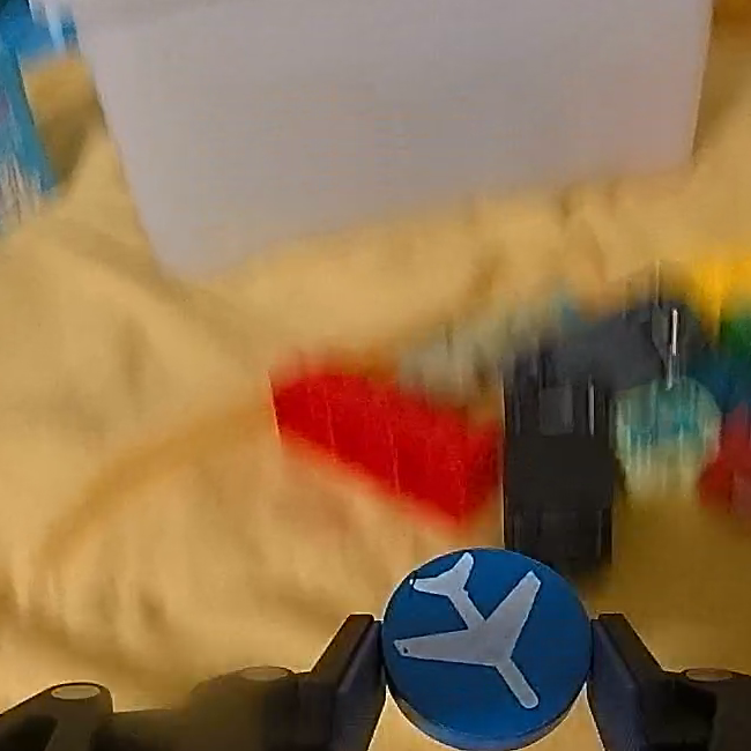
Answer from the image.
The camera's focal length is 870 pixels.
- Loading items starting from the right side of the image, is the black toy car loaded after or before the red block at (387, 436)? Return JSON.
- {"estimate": "before"}
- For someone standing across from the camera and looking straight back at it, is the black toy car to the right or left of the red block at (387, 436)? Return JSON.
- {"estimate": "left"}
